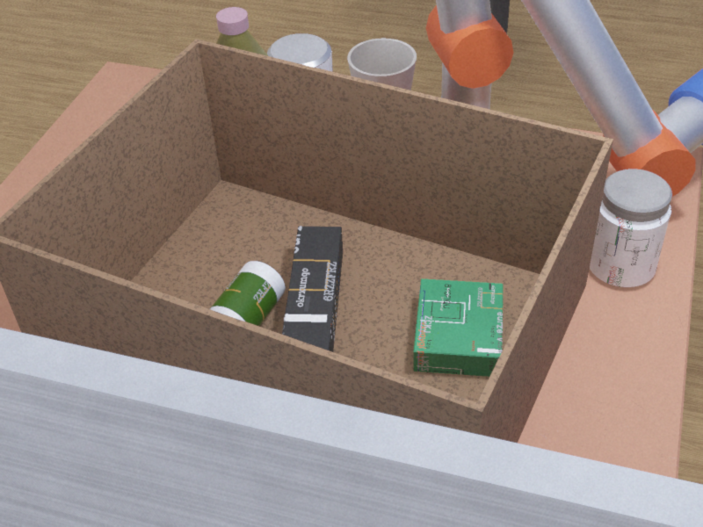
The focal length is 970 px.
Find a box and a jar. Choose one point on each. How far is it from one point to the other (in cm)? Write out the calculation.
Box: at (459, 328), depth ≈ 83.1 cm
Jar: at (631, 227), depth ≈ 84.3 cm
Offset in the image plane ≈ 17.4 cm
Depth offset = 84.3 - 83.1 = 1.2 cm
Straight-line distance = sqrt(offset in the image plane^2 + depth offset^2) = sqrt(17.4^2 + 1.2^2) = 17.4 cm
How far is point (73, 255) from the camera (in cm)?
83.2
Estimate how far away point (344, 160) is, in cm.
92.9
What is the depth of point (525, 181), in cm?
84.6
